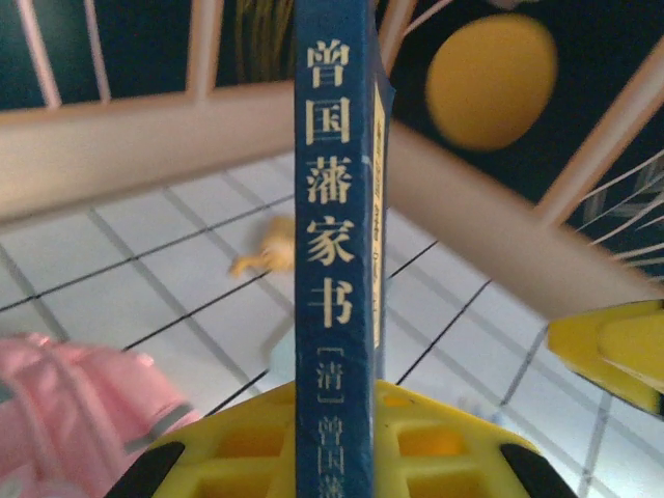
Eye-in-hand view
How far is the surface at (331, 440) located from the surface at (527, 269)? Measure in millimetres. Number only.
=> 659
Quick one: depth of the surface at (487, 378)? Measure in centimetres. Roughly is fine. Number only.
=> 48
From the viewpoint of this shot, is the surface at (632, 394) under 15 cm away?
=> No.
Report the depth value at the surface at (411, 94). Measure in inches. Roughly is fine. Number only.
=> 26
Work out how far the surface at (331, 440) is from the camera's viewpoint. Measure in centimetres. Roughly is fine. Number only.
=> 5
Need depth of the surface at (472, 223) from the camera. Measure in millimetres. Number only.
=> 667
